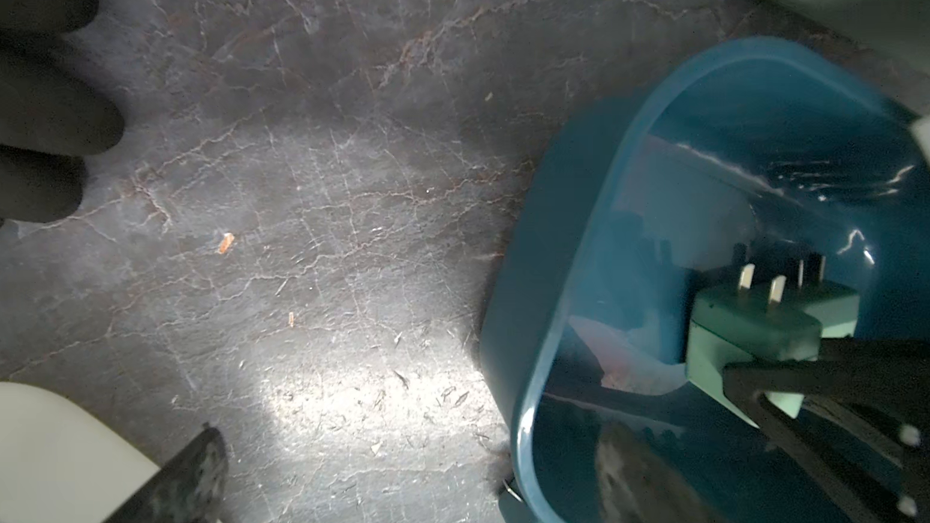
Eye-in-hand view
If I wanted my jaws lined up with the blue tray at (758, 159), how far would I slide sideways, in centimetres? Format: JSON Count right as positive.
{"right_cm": 17}

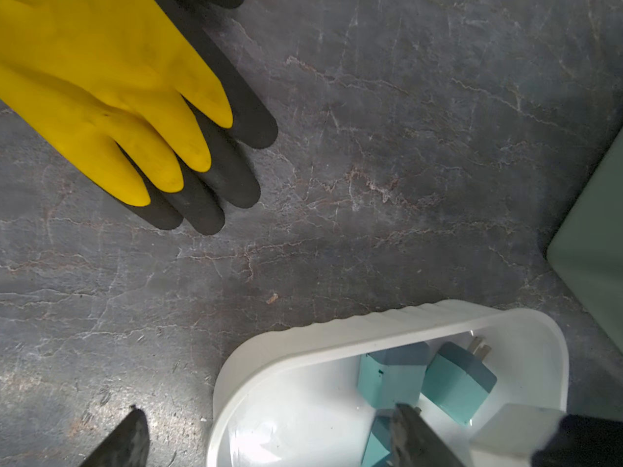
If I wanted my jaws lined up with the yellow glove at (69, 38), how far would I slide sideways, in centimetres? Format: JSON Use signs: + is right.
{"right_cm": -9}

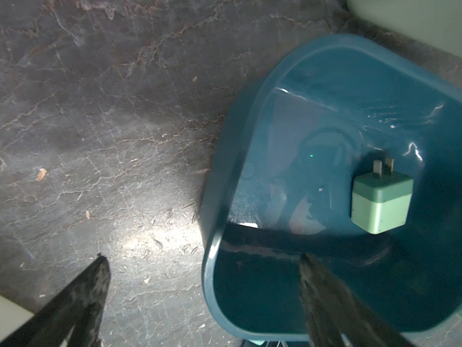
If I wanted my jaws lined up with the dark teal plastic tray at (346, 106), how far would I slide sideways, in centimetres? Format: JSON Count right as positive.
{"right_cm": 12}

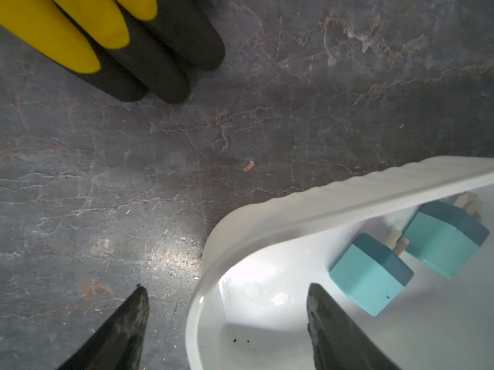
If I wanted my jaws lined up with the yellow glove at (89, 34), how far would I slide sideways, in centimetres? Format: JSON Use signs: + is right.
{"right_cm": -6}

